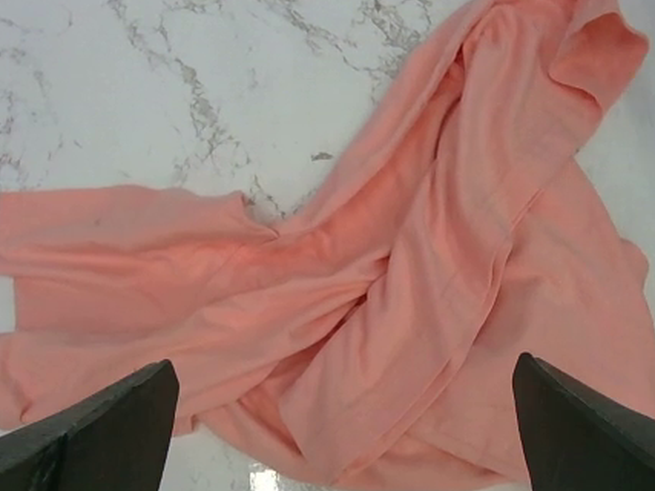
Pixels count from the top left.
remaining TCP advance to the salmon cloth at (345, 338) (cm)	13.0
